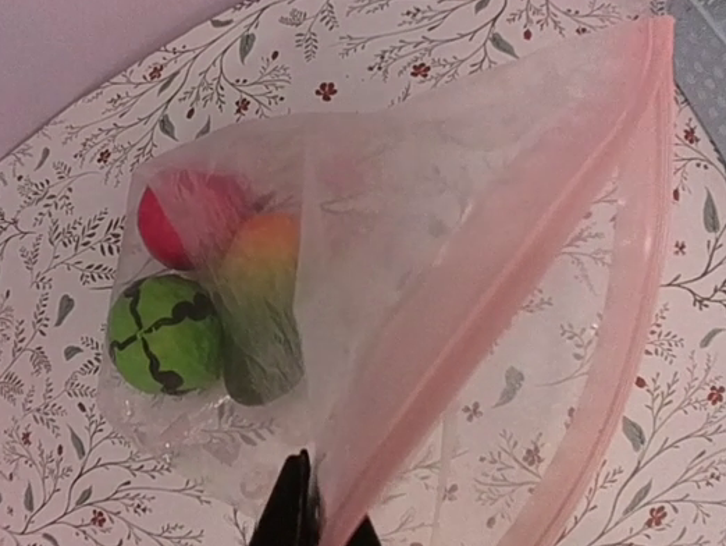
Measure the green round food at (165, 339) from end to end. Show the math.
Actual size ≈ 7.6 cm
Endpoints: (165, 276), (165, 392)
Size in pixels = 392 - 276 = 116 px
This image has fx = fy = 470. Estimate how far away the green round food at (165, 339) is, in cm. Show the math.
Distance from the camera = focal length * actual size / size in pixels = 470 * 7.6 / 116 = 30.8 cm
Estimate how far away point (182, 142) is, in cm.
38.3
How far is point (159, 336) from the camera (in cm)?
28.0
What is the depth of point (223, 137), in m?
0.37
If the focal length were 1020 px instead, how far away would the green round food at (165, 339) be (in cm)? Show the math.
Distance from the camera = focal length * actual size / size in pixels = 1020 * 7.6 / 116 = 66.8 cm
